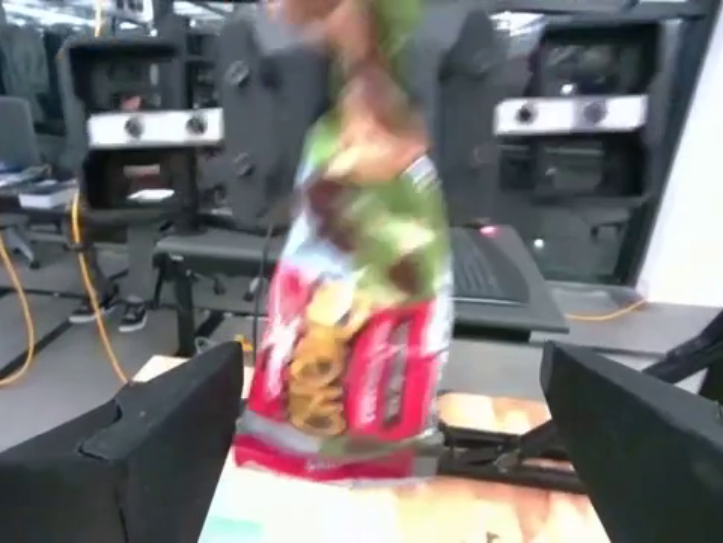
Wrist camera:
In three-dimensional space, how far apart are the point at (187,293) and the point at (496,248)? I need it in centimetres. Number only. 160.9
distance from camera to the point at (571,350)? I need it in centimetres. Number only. 9.8
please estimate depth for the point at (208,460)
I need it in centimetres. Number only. 8.7
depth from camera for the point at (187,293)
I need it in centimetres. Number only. 233.8
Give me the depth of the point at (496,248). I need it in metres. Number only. 1.275
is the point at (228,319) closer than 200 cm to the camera nope
